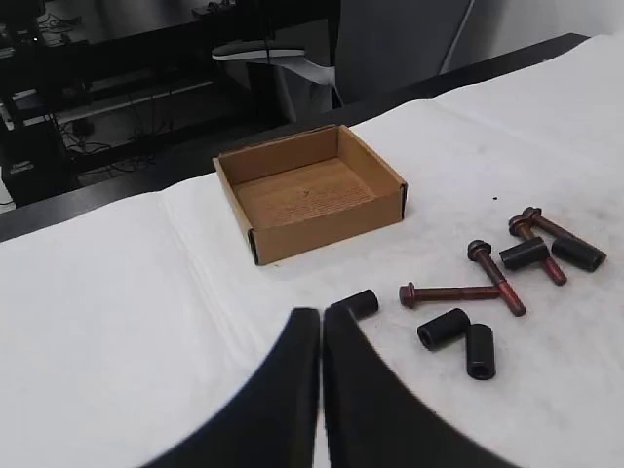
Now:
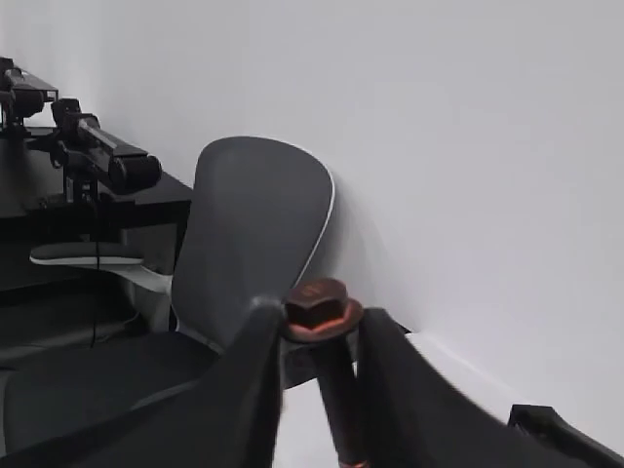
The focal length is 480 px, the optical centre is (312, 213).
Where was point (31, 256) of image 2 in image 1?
[213, 55]
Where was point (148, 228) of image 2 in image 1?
[303, 27]
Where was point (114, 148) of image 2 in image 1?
out of view
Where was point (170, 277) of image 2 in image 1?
[331, 68]
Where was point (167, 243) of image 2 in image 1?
[322, 40]
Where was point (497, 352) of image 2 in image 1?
out of view
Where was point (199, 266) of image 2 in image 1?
[359, 42]
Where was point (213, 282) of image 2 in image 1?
[375, 52]
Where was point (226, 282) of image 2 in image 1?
[389, 46]
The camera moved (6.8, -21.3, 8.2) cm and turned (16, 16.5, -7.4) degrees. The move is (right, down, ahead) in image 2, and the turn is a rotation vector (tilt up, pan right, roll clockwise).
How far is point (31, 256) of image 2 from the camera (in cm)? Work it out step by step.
Match in image 1: (213, 55)
Lens distortion: small
Corrected for the turn = (213, 55) rotated by (-16, -16.5, 7.4) degrees = (80, 166)
Shift in y = 166 − 256 = -90 px
Pixels from centre = 166 − 213 = -47 px
Depth = (focal length × move down − pixels from centre × move ahead) ÷ shift = (480 × (-21.3) − (-47) × 8.2) ÷ (-90) = (-10224 − (-385.4)) ÷ (-90) = -9838.6 ÷ (-90) = 109.3 cm
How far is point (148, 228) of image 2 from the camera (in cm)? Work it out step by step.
Match in image 1: (303, 27)
Lens distortion: small
Corrected for the turn = (303, 27) rotated by (-16, -16.5, 7.4) degrees = (180, 157)
Shift in y = 157 − 228 = -71 px
Pixels from centre = 157 − 213 = -56 px
Depth = (focal length × move down − pixels from centre × move ahead) ÷ shift = (480 × (-21.3) − (-56) × 8.2) ÷ (-71) = (-10224 − (-459.2)) ÷ (-71) = -9764.8 ÷ (-71) = 137.5 cm
